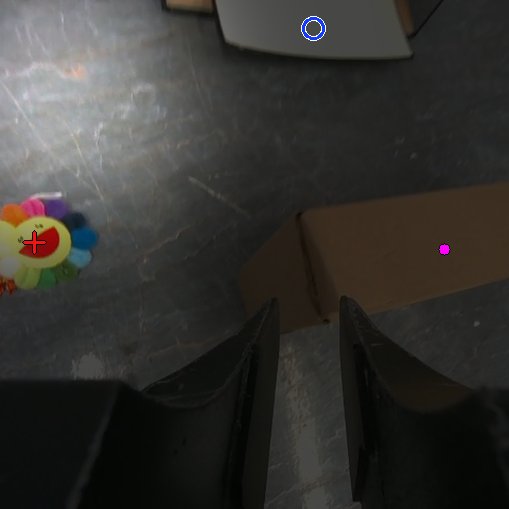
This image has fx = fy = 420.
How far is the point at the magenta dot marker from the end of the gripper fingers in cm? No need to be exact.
Distance from the claw tips to the point at the magenta dot marker is estimated at 12 centimeters.
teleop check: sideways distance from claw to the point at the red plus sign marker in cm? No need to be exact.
The TCP must translate sideways to align with the point at the red plus sign marker, by 21 centimeters to the left.
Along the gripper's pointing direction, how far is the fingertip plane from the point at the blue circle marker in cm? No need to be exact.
The gripper's remaining advance to be level with the point at the blue circle marker is 38 centimeters.
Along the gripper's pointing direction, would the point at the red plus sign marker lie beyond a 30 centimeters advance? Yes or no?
no
